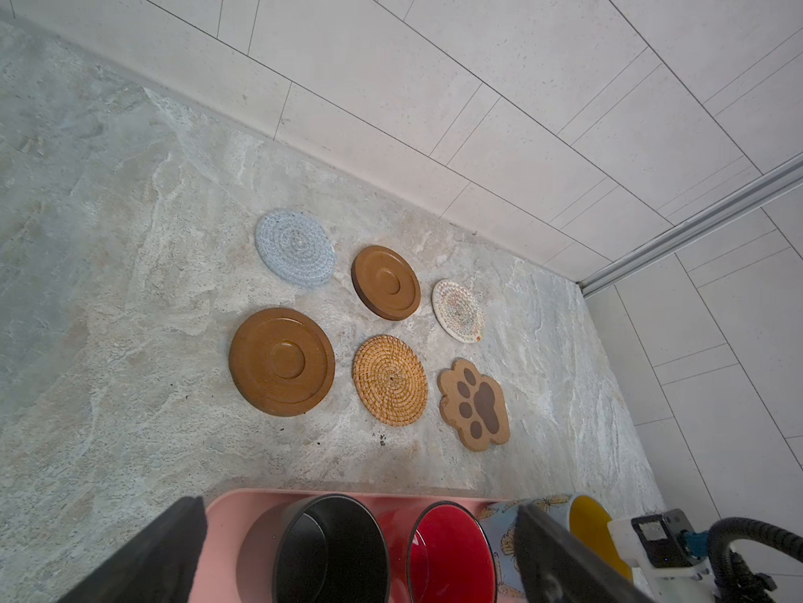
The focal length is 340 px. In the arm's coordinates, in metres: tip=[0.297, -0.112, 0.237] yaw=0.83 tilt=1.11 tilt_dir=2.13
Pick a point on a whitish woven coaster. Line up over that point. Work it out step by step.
Whitish woven coaster: pixel (294, 245)
Going straight down, the gripper lands at: (213, 542)
Offset right in the image ≈ 0.029 m
Offset up in the image ≈ 0.296 m
Image right, in the arm's axes = (cos(yaw), sin(yaw)) = (cos(0.83), sin(0.83)) = (0.675, 0.738)
Image up, in the arm's axes = (-sin(yaw), cos(yaw)) = (-0.738, 0.675)
Move = offset right × image right + offset up × image up = 0.029 × (0.675, 0.738) + 0.296 × (-0.738, 0.675) = (-0.199, 0.221) m
Goal = tip + move = (0.297, -0.112) + (-0.199, 0.221) = (0.098, 0.109) m
Length of the move = √((-0.199)² + 0.221²) = 0.297 m
Lined up to begin with (within 0.02 m)? 0.297 ≥ 0.02, so no
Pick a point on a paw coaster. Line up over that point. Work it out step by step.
Paw coaster: pixel (472, 405)
Going straight down, the gripper lands at: (213, 542)
Offset right in the image ≈ 0.301 m
Offset up in the image ≈ 0.149 m
Image right, in the arm's axes = (cos(yaw), sin(yaw)) = (cos(0.83), sin(0.83)) = (0.675, 0.738)
Image up, in the arm's axes = (-sin(yaw), cos(yaw)) = (-0.738, 0.675)
Move = offset right × image right + offset up × image up = 0.301 × (0.675, 0.738) + 0.149 × (-0.738, 0.675) = (0.093, 0.323) m
Goal = tip + move = (0.297, -0.112) + (0.093, 0.323) = (0.390, 0.211) m
Length of the move = √(0.093² + 0.323²) = 0.336 m
Lined up to begin with (within 0.02 m)? 0.336 ≥ 0.02, so no
